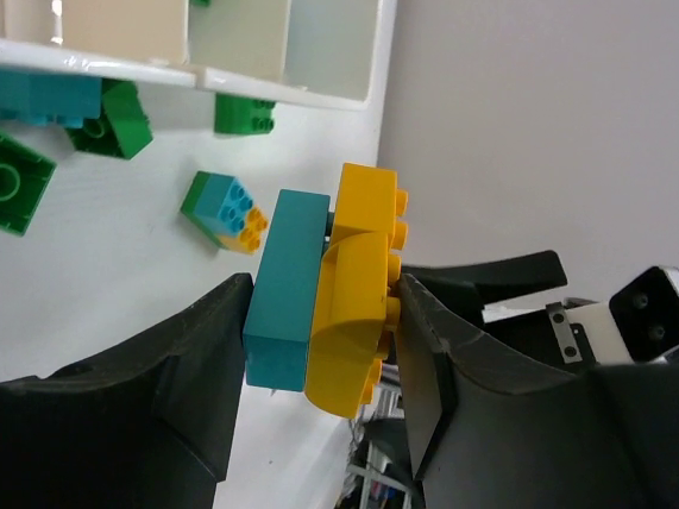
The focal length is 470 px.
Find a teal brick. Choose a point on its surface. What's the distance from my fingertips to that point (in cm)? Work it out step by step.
Where the fingertips would meet: at (329, 281), depth ≈ 14.9 cm
Teal brick: at (283, 283), depth ≈ 14.1 cm
Forward = object depth - fingertip depth = 14.1 - 14.9 = -0.8 cm
Right of the fingertips ≈ -1.3 cm
Down from the fingertips ≈ 0.0 cm
Total distance = √(forward² + right² + down²) = √((-0.8)² + (-1.3)² + 0.0²) = 1.5 cm
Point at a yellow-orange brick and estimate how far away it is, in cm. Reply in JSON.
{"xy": [363, 277], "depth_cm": 13.3}
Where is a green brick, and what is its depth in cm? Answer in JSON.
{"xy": [2, 182], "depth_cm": 16.7}
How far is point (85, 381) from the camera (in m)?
0.063
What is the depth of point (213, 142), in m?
0.320
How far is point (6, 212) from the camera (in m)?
0.172
